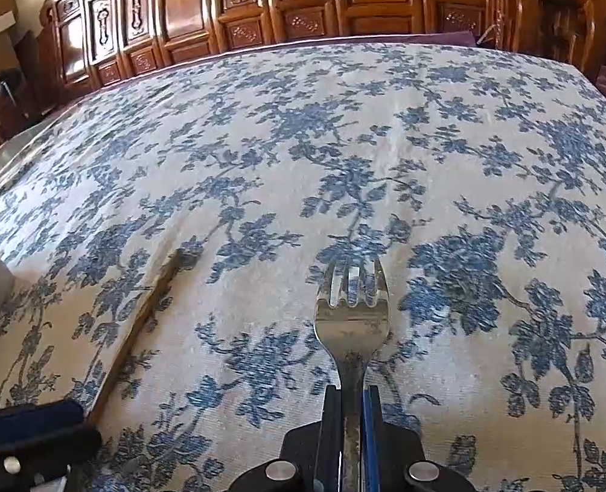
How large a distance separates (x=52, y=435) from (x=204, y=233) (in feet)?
0.479

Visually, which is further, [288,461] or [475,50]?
[475,50]

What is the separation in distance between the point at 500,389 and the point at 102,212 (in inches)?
12.09

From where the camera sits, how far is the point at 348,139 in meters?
0.277

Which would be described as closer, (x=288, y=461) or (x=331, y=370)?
(x=288, y=461)

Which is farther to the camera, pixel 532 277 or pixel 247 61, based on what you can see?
pixel 247 61

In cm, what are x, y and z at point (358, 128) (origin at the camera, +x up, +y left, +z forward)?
(9.6, -4.2, 28.8)

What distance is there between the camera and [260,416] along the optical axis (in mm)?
135

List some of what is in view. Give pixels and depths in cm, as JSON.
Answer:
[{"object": "fork", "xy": [352, 323], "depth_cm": 12.5}]

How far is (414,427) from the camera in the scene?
119 mm

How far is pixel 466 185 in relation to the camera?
21.4 cm

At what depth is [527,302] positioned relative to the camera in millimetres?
146

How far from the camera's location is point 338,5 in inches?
39.76

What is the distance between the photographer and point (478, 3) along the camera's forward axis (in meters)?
0.853

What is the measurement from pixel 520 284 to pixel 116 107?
62.8cm

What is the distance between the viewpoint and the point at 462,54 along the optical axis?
1.413 ft

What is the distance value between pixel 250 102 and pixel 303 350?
1.012 feet

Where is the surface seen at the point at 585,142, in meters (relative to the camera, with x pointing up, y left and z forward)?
(0.100, -0.230, 0.239)
